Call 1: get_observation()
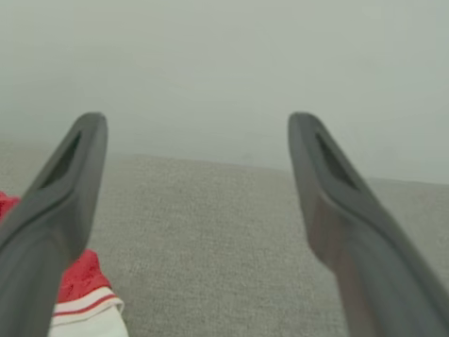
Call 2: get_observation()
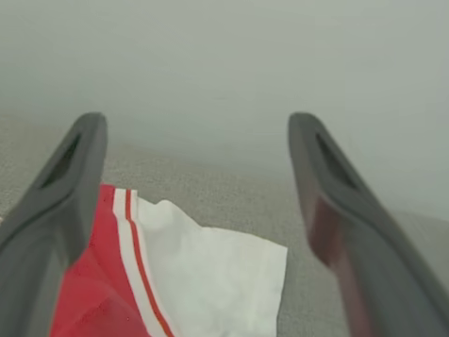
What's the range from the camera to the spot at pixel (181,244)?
Approx. 32.5 centimetres.
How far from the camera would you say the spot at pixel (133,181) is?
Approx. 37.8 centimetres.
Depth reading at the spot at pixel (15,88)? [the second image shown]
Approx. 61.4 centimetres.
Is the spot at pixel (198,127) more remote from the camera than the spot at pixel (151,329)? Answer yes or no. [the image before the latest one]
Yes.
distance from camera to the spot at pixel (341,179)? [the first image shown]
Approx. 8.9 centimetres.
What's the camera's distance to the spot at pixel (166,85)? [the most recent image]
Approx. 57.6 centimetres.
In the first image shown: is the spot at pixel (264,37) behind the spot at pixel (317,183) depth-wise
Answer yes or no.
Yes.
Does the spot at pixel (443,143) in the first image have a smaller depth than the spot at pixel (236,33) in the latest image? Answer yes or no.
No.
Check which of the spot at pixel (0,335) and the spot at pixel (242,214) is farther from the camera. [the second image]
The spot at pixel (242,214).
